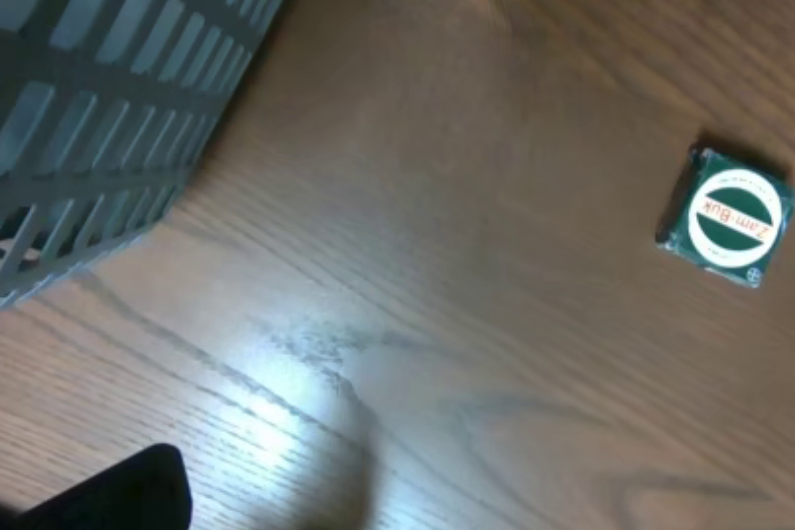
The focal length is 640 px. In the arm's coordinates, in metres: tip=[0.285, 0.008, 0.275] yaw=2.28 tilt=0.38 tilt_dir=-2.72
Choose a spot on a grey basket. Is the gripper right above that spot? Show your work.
Grey basket: pixel (87, 48)
Going straight down, the gripper lands at: (437, 270)
Gap right in the picture ~ -0.101 m
Gap up in the picture ~ 0.082 m
Picture right, in the arm's axes = (cos(yaw), sin(yaw)) = (cos(2.28), sin(2.28)) = (-0.651, 0.759)
Picture up, in the arm's axes = (-sin(yaw), cos(yaw)) = (-0.759, -0.651)
Move = gap right * picture right + gap up * picture up = -0.101 * (-0.651, 0.759) + 0.082 * (-0.759, -0.651) = (0.004, -0.130) m
New position = tip + move = (0.285, 0.008) + (0.004, -0.130) = (0.289, -0.122) m
Length of the move = sqrt(0.004**2 + (-0.130)**2) = 0.130 m
Lined up (within 0.02 m)? 0.130 >= 0.02, so no
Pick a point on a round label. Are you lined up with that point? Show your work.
Round label: pixel (734, 207)
Going straight down, the gripper lands at: (437, 270)
Gap right in the picture ~ 0.167 m
Gap up in the picture ~ 0.038 m
Picture right, in the arm's axes = (cos(yaw), sin(yaw)) = (cos(2.28), sin(2.28)) = (-0.651, 0.759)
Picture up, in the arm's axes = (-sin(yaw), cos(yaw)) = (-0.759, -0.651)
Move = gap right * picture right + gap up * picture up = 0.167 * (-0.651, 0.759) + 0.038 * (-0.759, -0.651) = (-0.138, 0.102) m
New position = tip + move = (0.285, 0.008) + (-0.138, 0.102) = (0.147, 0.110) m
Length of the move = sqrt((-0.138)**2 + 0.102**2) = 0.172 m
Lined up (within 0.02 m)? 0.172 >= 0.02, so no
